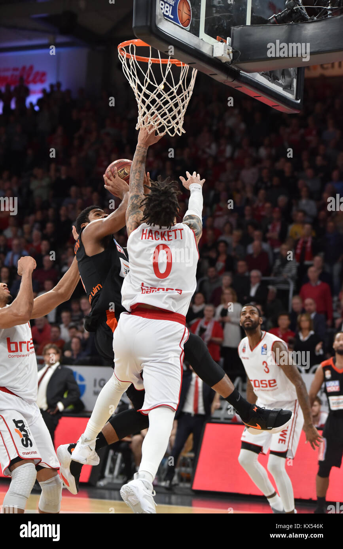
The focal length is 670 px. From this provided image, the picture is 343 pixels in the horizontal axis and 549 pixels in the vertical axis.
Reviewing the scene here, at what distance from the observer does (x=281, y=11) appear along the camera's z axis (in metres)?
6.08

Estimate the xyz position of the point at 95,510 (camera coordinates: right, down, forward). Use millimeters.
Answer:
(-917, 2853, 8078)

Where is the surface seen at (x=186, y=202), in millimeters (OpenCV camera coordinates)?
(318, -1575, 14523)

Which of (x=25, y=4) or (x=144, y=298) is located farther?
(x=25, y=4)

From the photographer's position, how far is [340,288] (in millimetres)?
12047

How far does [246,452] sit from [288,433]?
53 cm

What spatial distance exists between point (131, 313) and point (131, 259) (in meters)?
0.40

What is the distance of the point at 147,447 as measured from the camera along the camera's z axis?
4.58 metres

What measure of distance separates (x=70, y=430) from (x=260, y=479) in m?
4.37

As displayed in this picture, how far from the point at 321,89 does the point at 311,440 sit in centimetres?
1069

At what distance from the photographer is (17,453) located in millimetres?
5219

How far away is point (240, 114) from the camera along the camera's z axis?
615 inches

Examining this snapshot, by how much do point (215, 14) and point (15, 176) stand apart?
1220 centimetres

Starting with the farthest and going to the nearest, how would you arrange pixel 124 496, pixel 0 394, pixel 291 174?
pixel 291 174, pixel 0 394, pixel 124 496

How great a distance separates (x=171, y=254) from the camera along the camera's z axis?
4.80 m

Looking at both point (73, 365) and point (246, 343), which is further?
point (73, 365)

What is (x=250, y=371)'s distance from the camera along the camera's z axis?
7855mm

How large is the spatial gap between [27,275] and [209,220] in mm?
8654

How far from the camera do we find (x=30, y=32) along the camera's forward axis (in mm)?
20016

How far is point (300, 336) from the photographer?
10516mm

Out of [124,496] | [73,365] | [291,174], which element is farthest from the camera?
[291,174]

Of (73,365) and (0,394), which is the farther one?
(73,365)

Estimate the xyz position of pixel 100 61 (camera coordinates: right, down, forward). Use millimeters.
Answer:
(-2077, -6212, 19516)
